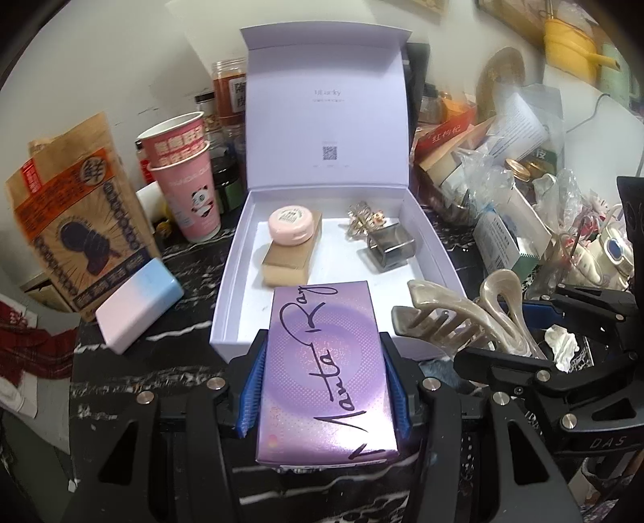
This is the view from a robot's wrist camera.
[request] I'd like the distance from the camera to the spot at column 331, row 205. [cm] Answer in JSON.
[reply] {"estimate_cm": 34.2}
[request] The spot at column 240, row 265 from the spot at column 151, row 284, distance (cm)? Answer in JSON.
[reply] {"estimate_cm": 11.4}
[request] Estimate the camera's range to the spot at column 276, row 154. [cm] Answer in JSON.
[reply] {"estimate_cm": 29.9}
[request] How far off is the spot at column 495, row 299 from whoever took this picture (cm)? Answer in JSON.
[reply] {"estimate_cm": 11.8}
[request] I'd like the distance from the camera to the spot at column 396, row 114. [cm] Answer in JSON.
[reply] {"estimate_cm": 28.2}
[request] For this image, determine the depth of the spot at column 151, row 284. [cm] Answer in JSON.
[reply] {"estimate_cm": 24.1}
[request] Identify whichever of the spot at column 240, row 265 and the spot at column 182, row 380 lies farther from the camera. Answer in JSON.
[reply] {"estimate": "spot at column 240, row 265"}
